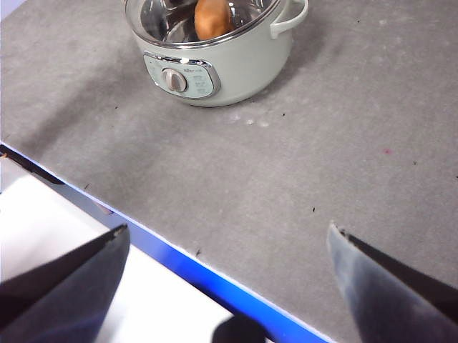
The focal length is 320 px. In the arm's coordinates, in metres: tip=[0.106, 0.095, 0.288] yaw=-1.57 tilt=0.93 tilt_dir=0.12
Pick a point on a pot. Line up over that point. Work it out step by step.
Pot: at (243, 64)
Where the gripper would land: (271, 320)
Offset right in the image ≈ -0.017 m
Offset up in the image ≈ 0.319 m
Image right, in the arm's axes = (cos(yaw), sin(yaw)) = (cos(-1.57), sin(-1.57)) = (0.001, -1.000)
Image up, in the arm's axes = (-sin(yaw), cos(yaw)) = (1.000, 0.001)
Move = offset right * image right + offset up * image up = -0.017 * (0.001, -1.000) + 0.319 * (1.000, 0.001) = (0.319, 0.017) m
Target = tip + move = (0.106, 0.095) + (0.319, 0.017) = (0.425, 0.112) m
Length of the move = sqrt(0.319^2 + 0.017^2) = 0.319 m
Lined up to begin with (within 0.02 m)? 0.319 >= 0.02, so no
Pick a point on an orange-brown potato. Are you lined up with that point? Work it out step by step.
Orange-brown potato: at (212, 18)
Where the gripper would land: (271, 320)
Offset right in the image ≈ -0.062 m
Offset up in the image ≈ 0.410 m
Image right, in the arm's axes = (cos(yaw), sin(yaw)) = (cos(-1.57), sin(-1.57)) = (0.001, -1.000)
Image up, in the arm's axes = (-sin(yaw), cos(yaw)) = (1.000, 0.001)
Move = offset right * image right + offset up * image up = -0.062 * (0.001, -1.000) + 0.410 * (1.000, 0.001) = (0.410, 0.062) m
Target = tip + move = (0.106, 0.095) + (0.410, 0.062) = (0.516, 0.157) m
Length of the move = sqrt(0.410^2 + 0.062^2) = 0.415 m
Lined up (within 0.02 m)? 0.415 >= 0.02, so no
